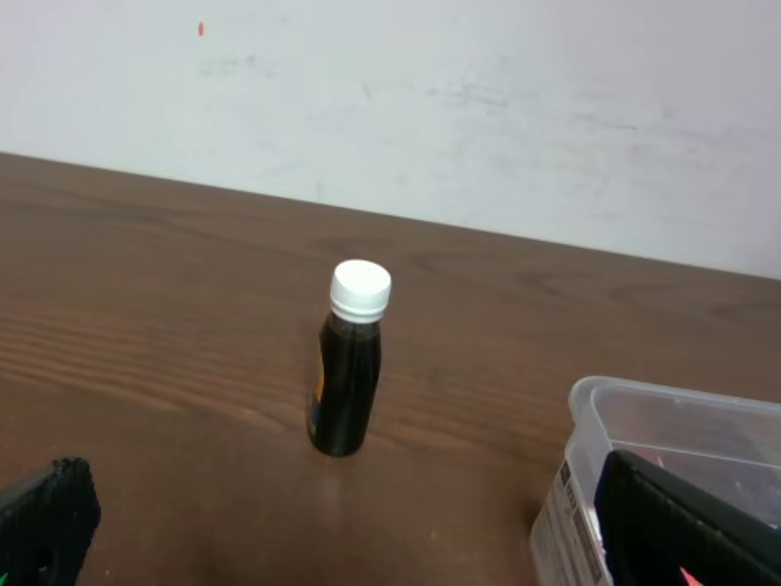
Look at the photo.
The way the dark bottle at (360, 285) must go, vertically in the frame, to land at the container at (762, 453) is down.
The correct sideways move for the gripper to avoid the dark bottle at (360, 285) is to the left.
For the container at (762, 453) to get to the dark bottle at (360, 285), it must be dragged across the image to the left.
